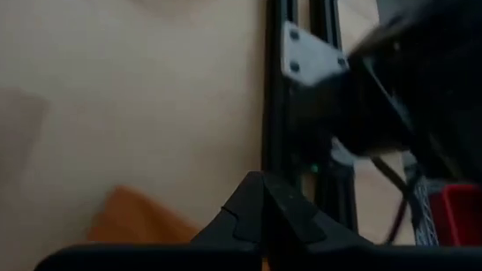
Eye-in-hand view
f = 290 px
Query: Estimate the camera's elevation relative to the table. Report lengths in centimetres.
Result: 15.9 centimetres
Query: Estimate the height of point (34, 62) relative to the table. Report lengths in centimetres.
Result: 0.0 centimetres
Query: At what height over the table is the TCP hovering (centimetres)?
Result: 7.1 centimetres
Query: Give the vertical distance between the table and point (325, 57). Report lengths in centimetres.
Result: 2.2 centimetres
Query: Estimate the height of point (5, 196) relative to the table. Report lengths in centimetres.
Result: 0.0 centimetres
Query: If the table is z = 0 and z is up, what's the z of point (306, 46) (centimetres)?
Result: 2.1 centimetres
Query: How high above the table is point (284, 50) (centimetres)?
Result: 1.9 centimetres
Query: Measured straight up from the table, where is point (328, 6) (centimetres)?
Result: 1.9 centimetres
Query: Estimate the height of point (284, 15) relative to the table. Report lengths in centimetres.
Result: 1.6 centimetres
